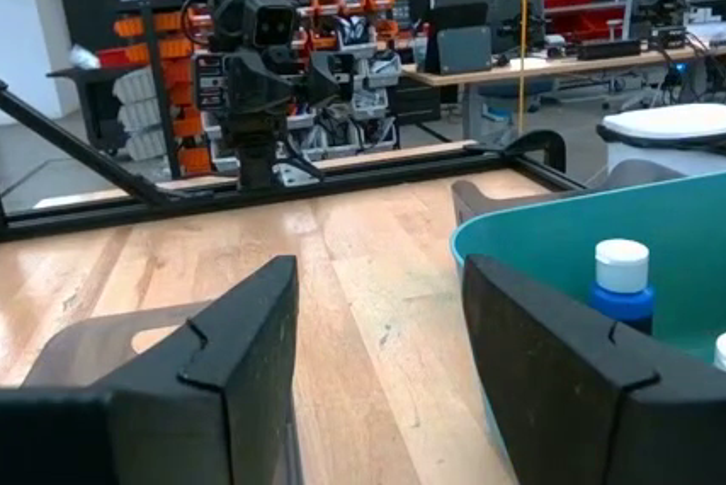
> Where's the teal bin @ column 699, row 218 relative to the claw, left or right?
Right
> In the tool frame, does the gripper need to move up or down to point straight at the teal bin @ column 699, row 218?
Down
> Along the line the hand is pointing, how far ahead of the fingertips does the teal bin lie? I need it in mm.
228 millimeters
